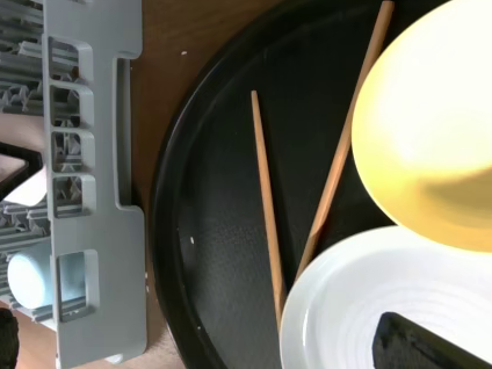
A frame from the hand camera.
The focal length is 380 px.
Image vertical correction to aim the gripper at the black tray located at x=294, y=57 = up
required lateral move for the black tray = right
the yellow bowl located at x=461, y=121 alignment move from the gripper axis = right by 0.15 m, then up by 0.02 m
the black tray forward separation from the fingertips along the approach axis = 0.22 m
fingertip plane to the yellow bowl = 0.14 m
